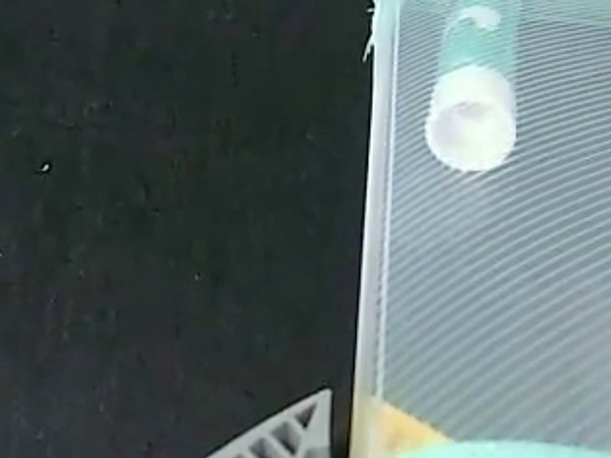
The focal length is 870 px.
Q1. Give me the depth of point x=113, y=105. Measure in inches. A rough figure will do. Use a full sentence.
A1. Point x=113, y=105 appears at a camera distance of 11 inches.

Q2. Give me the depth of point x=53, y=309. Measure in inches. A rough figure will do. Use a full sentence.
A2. Point x=53, y=309 appears at a camera distance of 12 inches.

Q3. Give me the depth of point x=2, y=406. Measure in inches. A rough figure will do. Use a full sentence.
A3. Point x=2, y=406 appears at a camera distance of 12 inches.

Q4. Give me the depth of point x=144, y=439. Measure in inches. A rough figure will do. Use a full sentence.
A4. Point x=144, y=439 appears at a camera distance of 11 inches.

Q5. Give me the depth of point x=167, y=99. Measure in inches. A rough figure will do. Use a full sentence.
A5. Point x=167, y=99 appears at a camera distance of 11 inches.

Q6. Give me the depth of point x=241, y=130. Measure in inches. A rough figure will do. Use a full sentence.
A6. Point x=241, y=130 appears at a camera distance of 11 inches.

